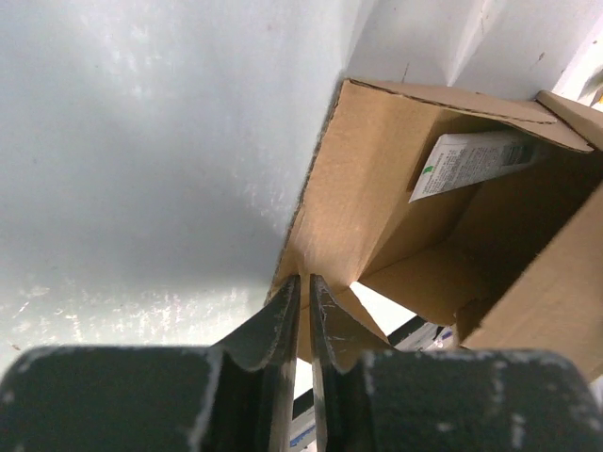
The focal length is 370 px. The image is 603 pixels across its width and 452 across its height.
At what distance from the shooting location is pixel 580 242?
0.118 meters

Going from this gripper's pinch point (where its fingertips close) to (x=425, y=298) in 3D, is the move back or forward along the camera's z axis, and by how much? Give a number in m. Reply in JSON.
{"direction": "forward", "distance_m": 0.047}

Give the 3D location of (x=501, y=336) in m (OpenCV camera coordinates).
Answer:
(0.079, 0.043, 0.146)

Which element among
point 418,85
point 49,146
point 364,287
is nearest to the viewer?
point 49,146

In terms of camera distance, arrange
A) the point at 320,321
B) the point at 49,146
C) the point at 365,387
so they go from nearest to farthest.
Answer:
the point at 365,387 → the point at 49,146 → the point at 320,321

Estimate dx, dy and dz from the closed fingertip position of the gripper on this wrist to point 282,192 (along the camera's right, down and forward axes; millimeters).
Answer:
(-5, -29, -36)

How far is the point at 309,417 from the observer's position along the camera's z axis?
1.093 ft

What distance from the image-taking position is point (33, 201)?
6.8 cm

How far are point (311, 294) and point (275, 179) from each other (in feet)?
0.136

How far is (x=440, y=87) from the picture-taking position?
13.1 centimetres

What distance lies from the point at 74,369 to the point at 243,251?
0.284 ft

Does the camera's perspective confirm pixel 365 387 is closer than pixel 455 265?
Yes

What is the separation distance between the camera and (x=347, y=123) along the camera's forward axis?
0.111 m

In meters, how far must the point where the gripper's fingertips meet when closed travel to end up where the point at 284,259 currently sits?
0.015

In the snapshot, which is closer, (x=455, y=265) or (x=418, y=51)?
(x=418, y=51)

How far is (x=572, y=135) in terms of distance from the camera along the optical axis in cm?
14.8

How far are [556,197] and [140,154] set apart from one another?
0.735ft

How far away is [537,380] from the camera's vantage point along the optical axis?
0.032m

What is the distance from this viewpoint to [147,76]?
6.8cm

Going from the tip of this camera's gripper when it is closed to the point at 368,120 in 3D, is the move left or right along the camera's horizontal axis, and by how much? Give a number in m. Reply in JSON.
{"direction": "right", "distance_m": 0.022}

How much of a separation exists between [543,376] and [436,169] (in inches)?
5.37

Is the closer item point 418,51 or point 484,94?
point 418,51

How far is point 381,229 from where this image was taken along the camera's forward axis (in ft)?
0.564

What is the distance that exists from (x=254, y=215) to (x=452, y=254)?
6.70 inches

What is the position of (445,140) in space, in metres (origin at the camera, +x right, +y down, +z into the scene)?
(0.057, -0.036, 0.148)

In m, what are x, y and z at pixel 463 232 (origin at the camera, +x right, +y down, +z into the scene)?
(0.105, 0.002, 0.244)
